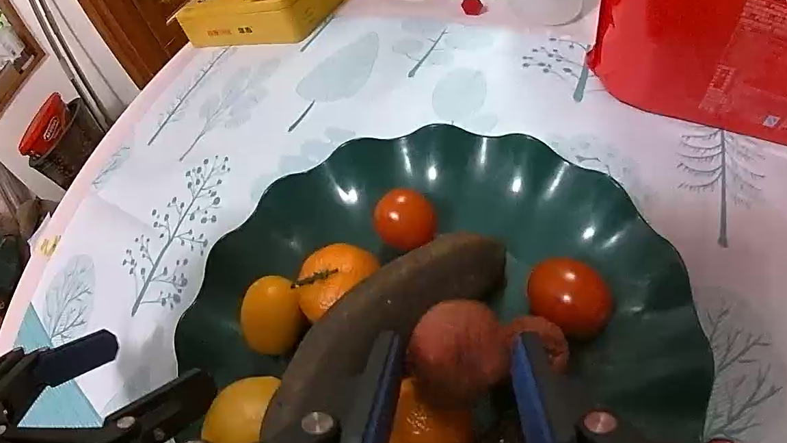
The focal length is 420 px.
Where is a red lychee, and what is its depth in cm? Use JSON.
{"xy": [452, 359], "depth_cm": 11.3}
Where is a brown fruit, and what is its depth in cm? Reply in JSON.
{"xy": [378, 312], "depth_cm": 13.4}
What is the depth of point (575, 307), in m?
0.153
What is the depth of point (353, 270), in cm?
16.5
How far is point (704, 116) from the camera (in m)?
0.217
